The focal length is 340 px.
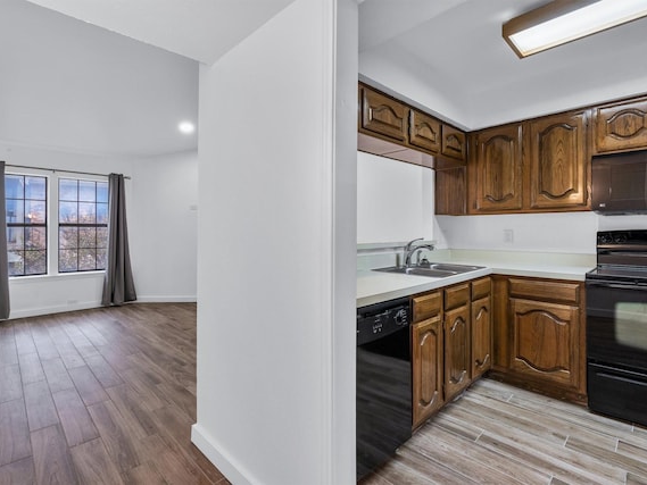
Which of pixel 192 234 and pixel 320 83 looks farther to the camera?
pixel 192 234

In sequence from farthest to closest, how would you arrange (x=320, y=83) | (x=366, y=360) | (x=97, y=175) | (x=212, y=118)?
(x=97, y=175), (x=212, y=118), (x=366, y=360), (x=320, y=83)

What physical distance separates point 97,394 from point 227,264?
176 cm

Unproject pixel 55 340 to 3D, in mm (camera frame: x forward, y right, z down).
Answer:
(3791, -2980, 1084)

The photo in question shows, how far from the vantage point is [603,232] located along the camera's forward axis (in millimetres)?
2620

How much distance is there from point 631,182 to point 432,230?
56.2 inches

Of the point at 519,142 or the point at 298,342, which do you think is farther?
the point at 519,142

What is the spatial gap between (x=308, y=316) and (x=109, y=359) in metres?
2.86

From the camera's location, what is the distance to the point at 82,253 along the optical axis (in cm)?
544

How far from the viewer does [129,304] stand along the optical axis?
552 cm

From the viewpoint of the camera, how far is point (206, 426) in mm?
1893

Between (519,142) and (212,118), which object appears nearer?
(212,118)

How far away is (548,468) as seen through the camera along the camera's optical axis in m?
1.73

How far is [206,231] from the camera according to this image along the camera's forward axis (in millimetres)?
1892

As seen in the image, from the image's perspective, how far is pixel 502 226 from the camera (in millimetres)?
3184

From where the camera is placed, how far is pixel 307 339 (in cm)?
129

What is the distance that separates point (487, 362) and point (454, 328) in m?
0.68

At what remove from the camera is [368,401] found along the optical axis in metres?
1.56

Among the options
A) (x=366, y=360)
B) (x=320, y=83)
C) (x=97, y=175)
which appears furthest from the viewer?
(x=97, y=175)

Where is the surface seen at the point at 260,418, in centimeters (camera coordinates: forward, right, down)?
(151, -28, 78)

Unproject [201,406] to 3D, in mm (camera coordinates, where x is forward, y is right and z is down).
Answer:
(1933, -687, 923)

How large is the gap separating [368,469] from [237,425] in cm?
66

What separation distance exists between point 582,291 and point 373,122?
1.78 metres
